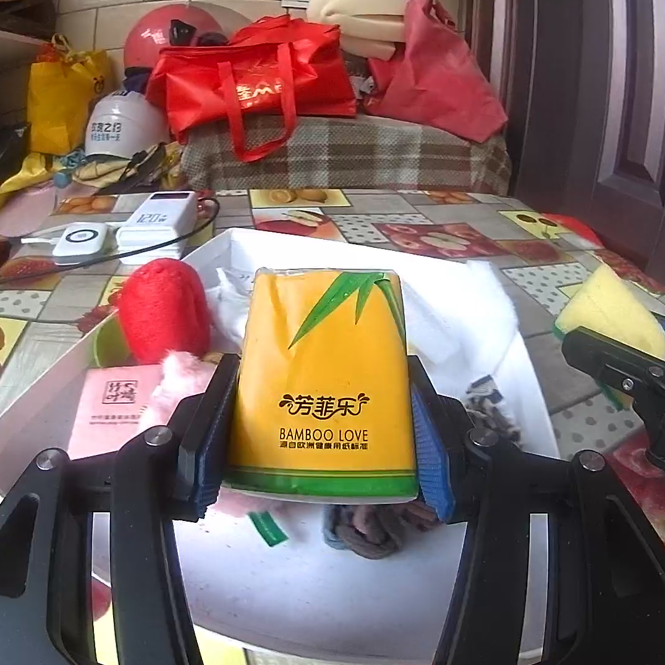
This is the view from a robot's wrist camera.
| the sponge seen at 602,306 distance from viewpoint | 13 centimetres. |
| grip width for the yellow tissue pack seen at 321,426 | 5 centimetres. |
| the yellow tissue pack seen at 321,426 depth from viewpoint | 9 centimetres. |
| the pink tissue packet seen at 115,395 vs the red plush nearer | The pink tissue packet. |
